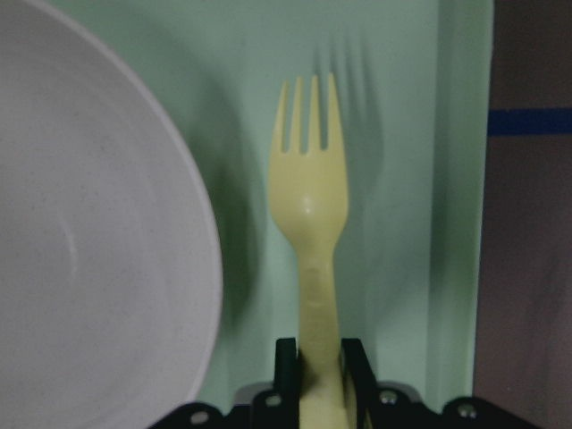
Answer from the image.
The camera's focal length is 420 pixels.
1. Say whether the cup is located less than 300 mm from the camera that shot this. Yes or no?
This photo doesn't show any cup.
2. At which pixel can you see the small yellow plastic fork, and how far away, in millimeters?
(310, 206), 152 mm
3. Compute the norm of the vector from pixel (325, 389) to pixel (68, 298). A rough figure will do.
111 mm.
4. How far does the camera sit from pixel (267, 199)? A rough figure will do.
156 mm.
